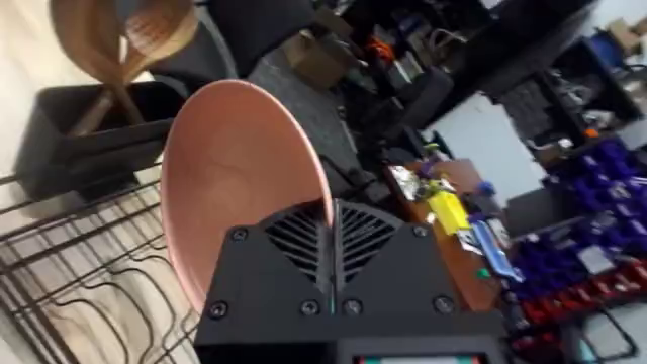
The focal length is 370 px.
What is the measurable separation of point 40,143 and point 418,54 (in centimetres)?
297.6

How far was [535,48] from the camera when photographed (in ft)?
8.438

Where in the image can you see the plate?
(238,173)

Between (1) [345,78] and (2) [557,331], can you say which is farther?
(1) [345,78]

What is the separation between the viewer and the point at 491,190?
6.974 feet

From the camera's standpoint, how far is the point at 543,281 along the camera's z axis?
2668mm

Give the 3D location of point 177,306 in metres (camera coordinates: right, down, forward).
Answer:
(-0.174, 0.151, 0.427)

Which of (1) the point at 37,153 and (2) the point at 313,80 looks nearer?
(1) the point at 37,153

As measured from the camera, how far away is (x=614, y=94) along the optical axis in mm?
2404

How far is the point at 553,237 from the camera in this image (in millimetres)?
2611

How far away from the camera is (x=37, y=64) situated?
18.07 inches

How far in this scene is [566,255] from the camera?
2570mm

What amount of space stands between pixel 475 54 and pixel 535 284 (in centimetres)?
176.4

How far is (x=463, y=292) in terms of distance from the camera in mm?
1228

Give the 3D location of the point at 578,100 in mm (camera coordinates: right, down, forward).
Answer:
(1697, -516, 2497)

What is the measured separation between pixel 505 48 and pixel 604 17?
58.2cm

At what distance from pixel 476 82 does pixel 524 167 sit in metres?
0.723

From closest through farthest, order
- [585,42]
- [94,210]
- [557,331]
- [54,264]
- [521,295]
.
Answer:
1. [54,264]
2. [94,210]
3. [557,331]
4. [585,42]
5. [521,295]
